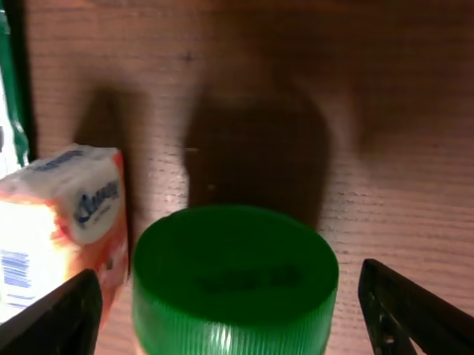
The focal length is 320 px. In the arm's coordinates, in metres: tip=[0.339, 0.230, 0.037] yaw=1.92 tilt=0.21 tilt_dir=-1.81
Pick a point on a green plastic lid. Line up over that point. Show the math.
Green plastic lid: at (237, 267)
Going straight down, the gripper lands at: (221, 293)
Gap right in the image ~ 0.005 m
Gap up in the image ~ 0.008 m
Image right, in the arm's axes = (cos(yaw), sin(yaw)) = (cos(1.92), sin(1.92)) = (-0.342, 0.940)
Image up, in the arm's axes = (-sin(yaw), cos(yaw)) = (-0.940, -0.342)
Move = gap right * image right + gap up * image up = 0.005 * (-0.342, 0.940) + 0.008 * (-0.940, -0.342) = (-0.009, 0.002) m
New position = tip + move = (0.339, 0.230) + (-0.009, 0.002) = (0.330, 0.232) m
Length of the move = sqrt((-0.009)**2 + 0.002**2) = 0.009 m
Lined up already (within 0.02 m)? 0.009 < 0.02, so yes
